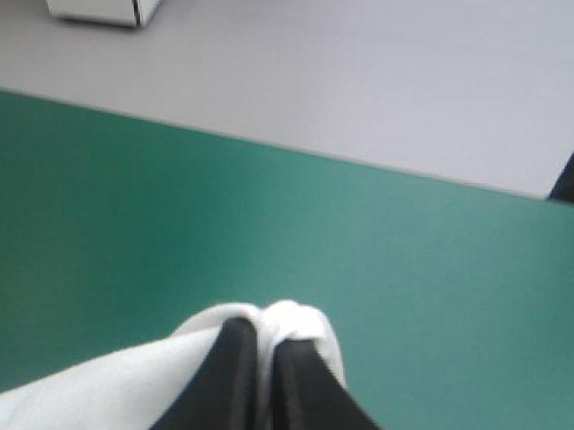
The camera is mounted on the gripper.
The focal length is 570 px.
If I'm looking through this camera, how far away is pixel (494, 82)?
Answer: From where the picture was taken, pixel (494, 82) is about 2.041 m away.
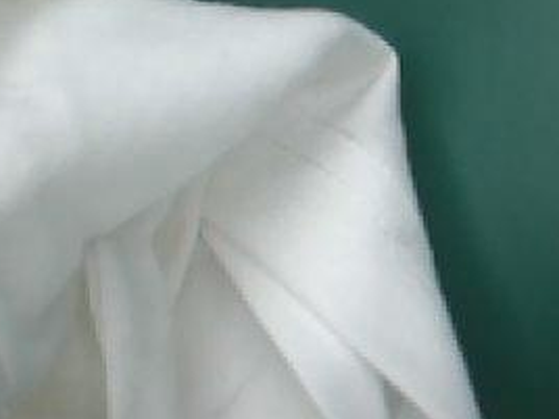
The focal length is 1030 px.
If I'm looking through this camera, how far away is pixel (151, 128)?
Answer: From where the picture was taken, pixel (151, 128) is about 0.120 m away.
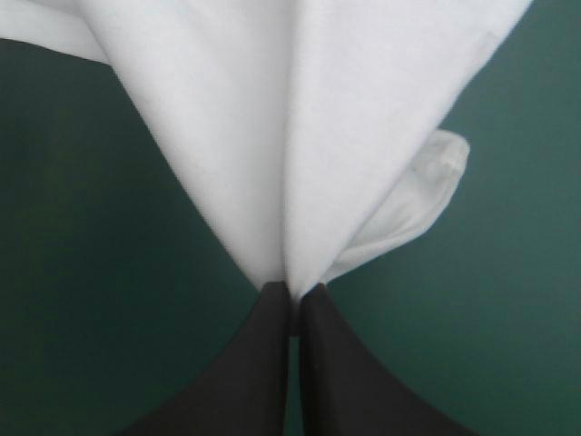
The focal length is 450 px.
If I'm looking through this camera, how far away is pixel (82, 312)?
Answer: From where the picture was taken, pixel (82, 312) is about 0.236 m away.
